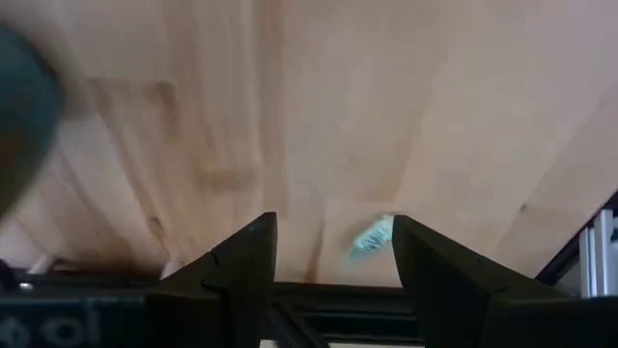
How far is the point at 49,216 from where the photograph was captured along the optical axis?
22.8 centimetres

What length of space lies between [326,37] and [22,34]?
0.473ft

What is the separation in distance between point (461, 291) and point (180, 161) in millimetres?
176

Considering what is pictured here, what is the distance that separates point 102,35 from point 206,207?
0.391ft

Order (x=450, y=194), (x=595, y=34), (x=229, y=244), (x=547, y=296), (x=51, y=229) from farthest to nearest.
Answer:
(x=51, y=229) > (x=450, y=194) > (x=595, y=34) > (x=229, y=244) > (x=547, y=296)

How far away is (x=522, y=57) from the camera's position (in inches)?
6.06

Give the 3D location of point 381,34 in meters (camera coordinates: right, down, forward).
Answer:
(0.033, -0.067, 0.147)

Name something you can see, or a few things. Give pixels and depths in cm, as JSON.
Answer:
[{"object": "packet", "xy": [372, 235], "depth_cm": 23.9}]

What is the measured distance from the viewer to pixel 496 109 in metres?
0.173

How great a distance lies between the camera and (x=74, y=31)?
0.478ft

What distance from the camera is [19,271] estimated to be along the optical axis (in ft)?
0.889

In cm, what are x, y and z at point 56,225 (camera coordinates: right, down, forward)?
(-19.4, 3.7, 23.5)

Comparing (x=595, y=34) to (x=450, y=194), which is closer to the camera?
(x=595, y=34)

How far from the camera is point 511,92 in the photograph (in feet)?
0.544

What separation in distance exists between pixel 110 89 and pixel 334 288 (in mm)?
233

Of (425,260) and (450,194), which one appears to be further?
(450,194)

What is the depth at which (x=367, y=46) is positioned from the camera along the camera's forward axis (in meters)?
0.151

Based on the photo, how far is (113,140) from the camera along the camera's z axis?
0.186 m
